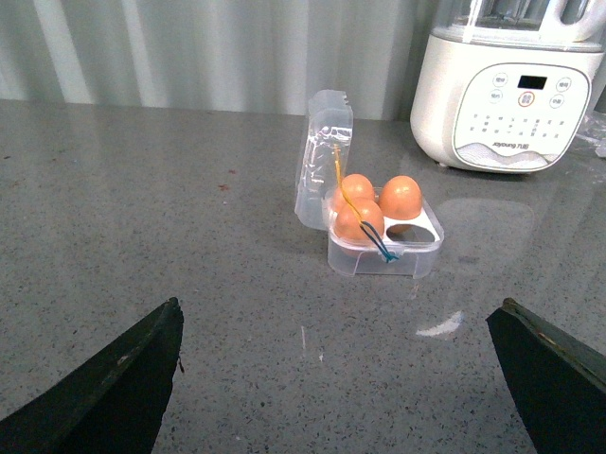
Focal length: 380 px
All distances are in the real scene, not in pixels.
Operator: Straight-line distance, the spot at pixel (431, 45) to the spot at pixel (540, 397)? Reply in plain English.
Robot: Measured point to point, the spot at pixel (431, 45) and the spot at pixel (540, 397) are 54.8 cm apart.
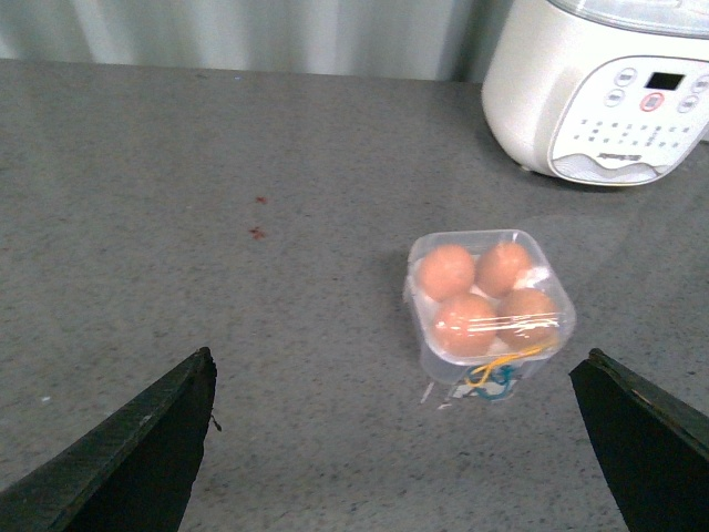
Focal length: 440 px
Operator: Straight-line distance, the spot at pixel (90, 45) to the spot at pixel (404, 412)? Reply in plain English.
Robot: Measured point to point, the spot at pixel (90, 45) and the spot at pixel (404, 412) are 62.6 cm apart.
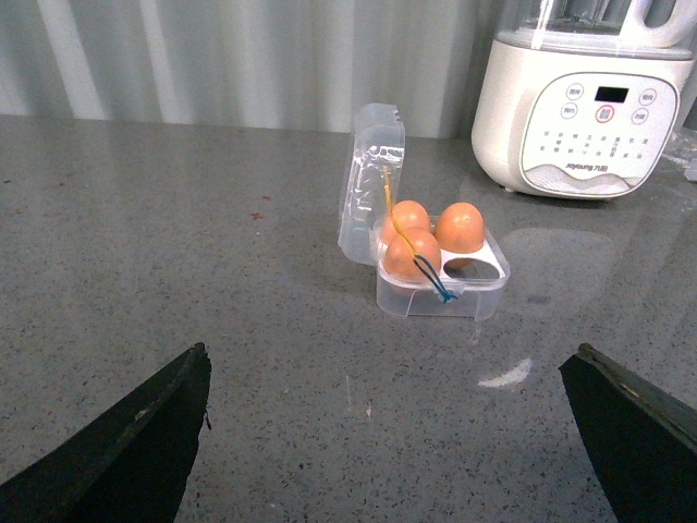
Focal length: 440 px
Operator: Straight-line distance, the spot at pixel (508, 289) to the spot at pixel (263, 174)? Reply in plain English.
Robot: Measured point to point, the spot at pixel (508, 289) and the spot at pixel (263, 174) are 34.6 cm apart.
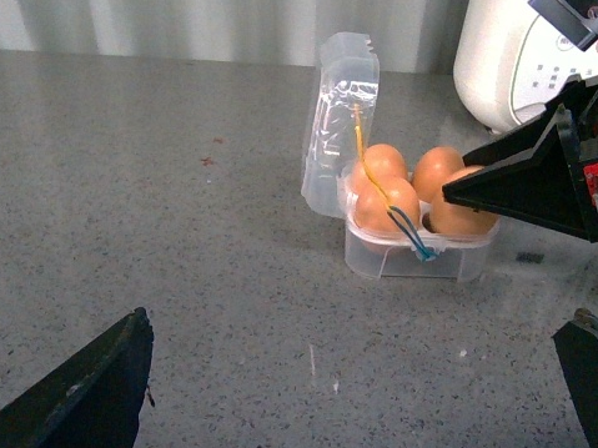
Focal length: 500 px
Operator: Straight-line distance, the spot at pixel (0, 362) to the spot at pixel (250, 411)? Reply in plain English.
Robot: Measured point to point, the spot at pixel (0, 362) and the spot at pixel (250, 411) are 13.4 cm apart.
